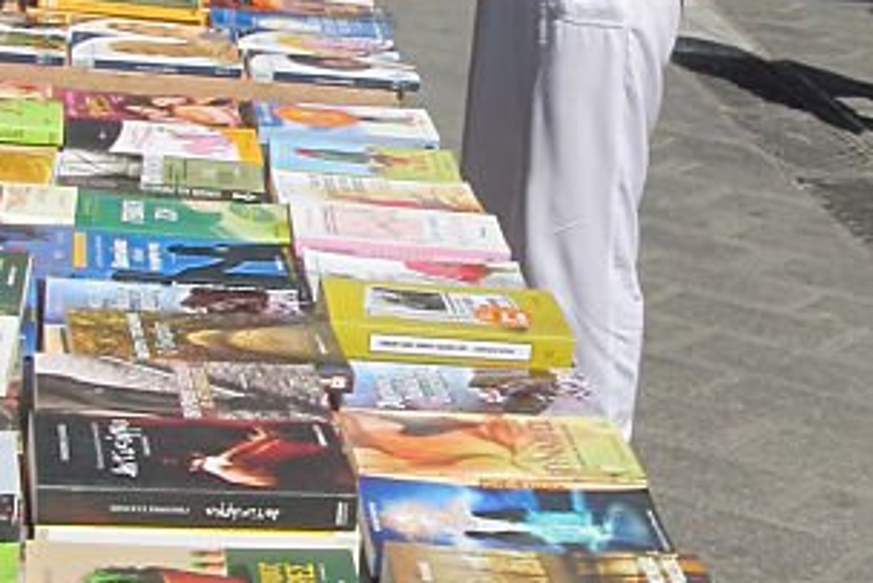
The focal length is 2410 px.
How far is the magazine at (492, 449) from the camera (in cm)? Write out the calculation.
Edge pixels: (345, 447), (635, 453)
Real size ≈ 25.1 cm
Size in the image = sqrt((635 - 345)^2 + (453 - 447)^2) = 290 px
Depth = focal length * real size / size in the image = 2410 * 25.1 / 290 = 208.6 cm
